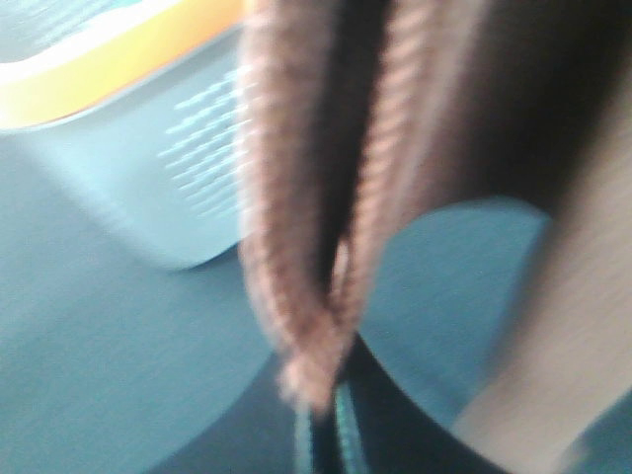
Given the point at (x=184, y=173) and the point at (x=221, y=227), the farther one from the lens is the point at (x=221, y=227).
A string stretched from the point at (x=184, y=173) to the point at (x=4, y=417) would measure 8.3 inches.
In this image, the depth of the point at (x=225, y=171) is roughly 11.6 inches.
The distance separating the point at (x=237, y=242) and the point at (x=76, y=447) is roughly 6.4 inches.
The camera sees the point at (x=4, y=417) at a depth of 13.0 inches.
